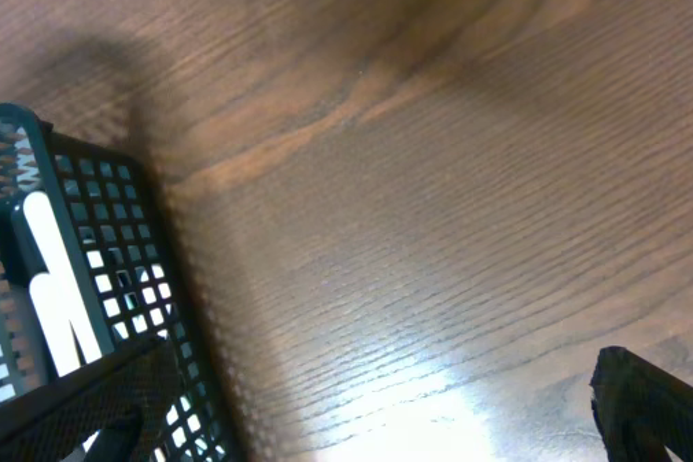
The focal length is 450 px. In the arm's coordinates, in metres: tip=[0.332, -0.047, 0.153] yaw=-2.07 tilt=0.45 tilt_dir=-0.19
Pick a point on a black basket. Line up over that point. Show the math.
Black basket: pixel (15, 161)
Spot straight below the gripper: (423, 274)
Offset right in the image ≈ -0.216 m
Offset up in the image ≈ 0.062 m
Image right, in the arm's axes = (cos(yaw), sin(yaw)) = (cos(-2.07), sin(-2.07)) = (-0.479, -0.878)
Image up, in the arm's axes = (-sin(yaw), cos(yaw)) = (0.878, -0.479)
Move = offset right * image right + offset up * image up = -0.216 * (-0.479, -0.878) + 0.062 * (0.878, -0.479) = (0.158, 0.160) m
Goal = tip + move = (0.332, -0.047) + (0.158, 0.160) = (0.490, 0.113) m
Distance to move = sqrt(0.158^2 + 0.160^2) = 0.225 m
Lined up to begin with (within 0.02 m)? 0.225 >= 0.02, so no
